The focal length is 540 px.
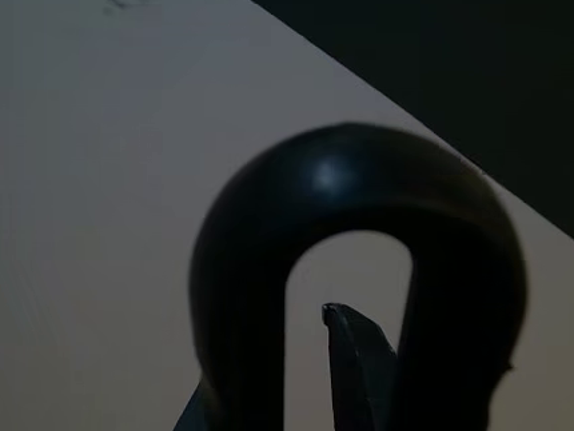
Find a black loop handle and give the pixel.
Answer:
(439, 306)

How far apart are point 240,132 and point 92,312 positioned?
18.7 cm

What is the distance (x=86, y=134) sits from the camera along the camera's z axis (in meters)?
0.41

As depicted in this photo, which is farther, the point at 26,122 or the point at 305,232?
the point at 26,122

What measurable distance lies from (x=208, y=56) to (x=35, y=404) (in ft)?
1.04

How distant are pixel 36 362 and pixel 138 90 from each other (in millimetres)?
237

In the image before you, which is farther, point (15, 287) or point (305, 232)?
point (15, 287)

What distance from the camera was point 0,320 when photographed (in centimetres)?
42.5

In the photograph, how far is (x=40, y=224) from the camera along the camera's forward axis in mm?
418

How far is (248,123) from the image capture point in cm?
41.5

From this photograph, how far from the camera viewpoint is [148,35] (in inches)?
16.03

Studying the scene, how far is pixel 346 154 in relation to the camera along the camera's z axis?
0.07 metres

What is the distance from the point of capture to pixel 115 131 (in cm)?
41.6

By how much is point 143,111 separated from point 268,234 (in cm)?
37.6

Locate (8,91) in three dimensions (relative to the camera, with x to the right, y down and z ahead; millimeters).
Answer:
(-216, -96, 407)

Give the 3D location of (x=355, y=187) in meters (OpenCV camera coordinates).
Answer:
(0.008, -0.003, 0.067)

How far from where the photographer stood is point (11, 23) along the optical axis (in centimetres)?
40.2
